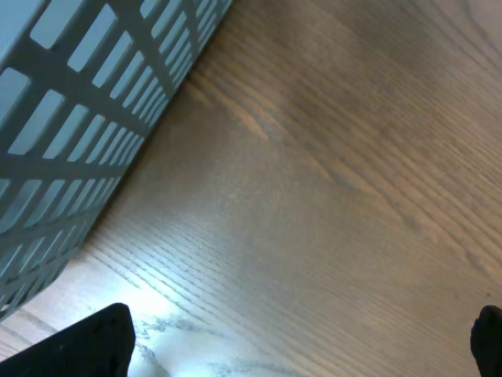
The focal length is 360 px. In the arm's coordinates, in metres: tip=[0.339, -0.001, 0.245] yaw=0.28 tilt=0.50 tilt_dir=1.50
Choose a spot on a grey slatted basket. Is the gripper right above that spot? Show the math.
Grey slatted basket: pixel (50, 133)
Where the gripper would land: (250, 236)
Error right in the picture ≈ -0.091 m
Error up in the picture ≈ 0.059 m
Picture right, in the arm's axes = (cos(yaw), sin(yaw)) = (cos(0.28), sin(0.28)) = (0.961, 0.276)
Picture up, in the arm's axes = (-sin(yaw), cos(yaw)) = (-0.276, 0.961)
Move = error right · picture right + error up · picture up = -0.091 · (0.961, 0.276) + 0.059 · (-0.276, 0.961) = (-0.104, 0.032) m
New position = tip + move = (0.339, -0.001) + (-0.104, 0.032) = (0.235, 0.031) m
Length of the move = √((-0.104)² + 0.032²) = 0.109 m
Lined up (within 0.02 m)? 0.109 ≥ 0.02, so no
